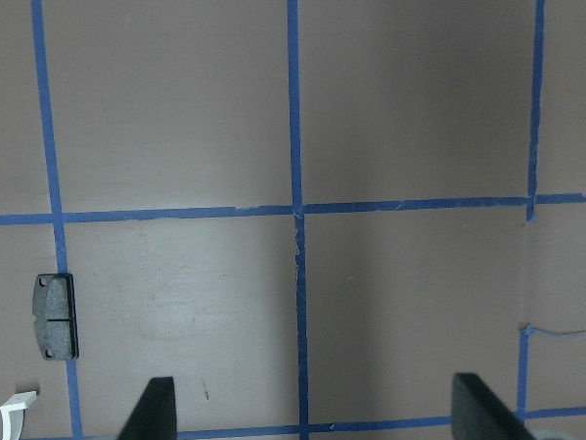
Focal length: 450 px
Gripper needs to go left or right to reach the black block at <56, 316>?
left
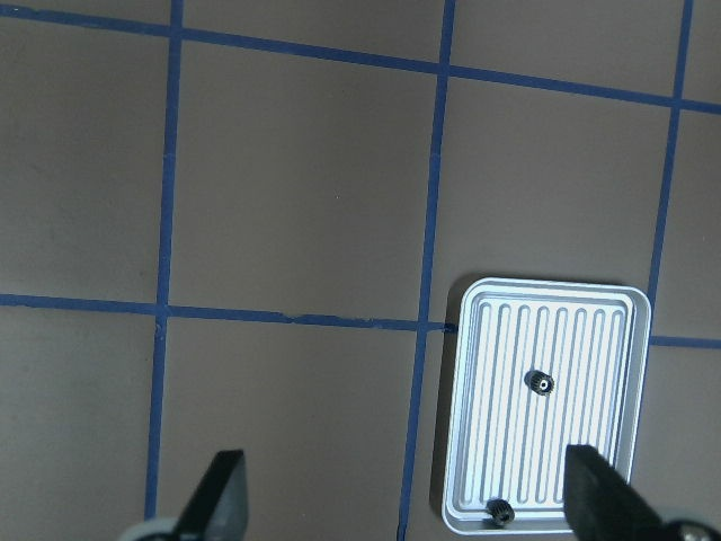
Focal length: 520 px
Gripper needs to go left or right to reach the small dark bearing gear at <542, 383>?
right
